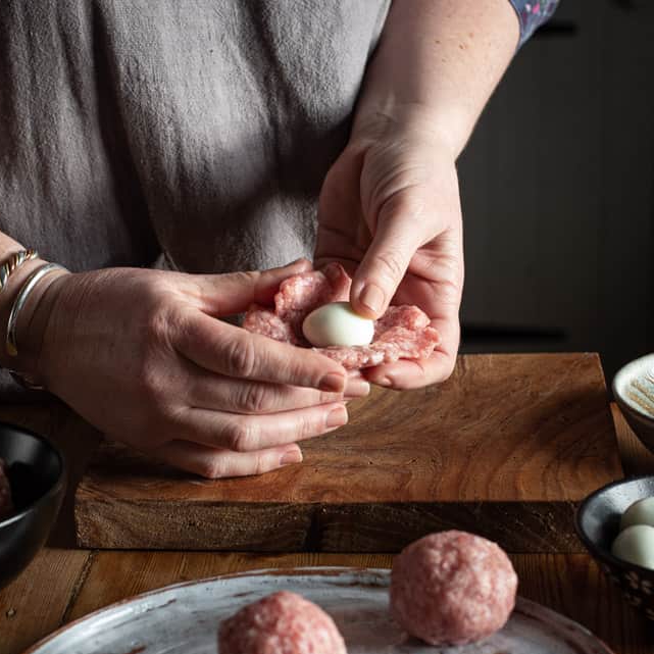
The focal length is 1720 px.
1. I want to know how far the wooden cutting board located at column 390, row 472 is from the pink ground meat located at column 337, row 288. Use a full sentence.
The segment joining the wooden cutting board located at column 390, row 472 and the pink ground meat located at column 337, row 288 has a length of 8.8 cm.
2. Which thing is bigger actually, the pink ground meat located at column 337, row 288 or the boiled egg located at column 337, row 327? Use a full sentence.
Of the pink ground meat located at column 337, row 288 and the boiled egg located at column 337, row 327, the object with the longer maximum extent is the pink ground meat.
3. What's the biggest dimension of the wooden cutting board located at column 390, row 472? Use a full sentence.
Lengthwise, the wooden cutting board located at column 390, row 472 comes in at around 23.4 cm.
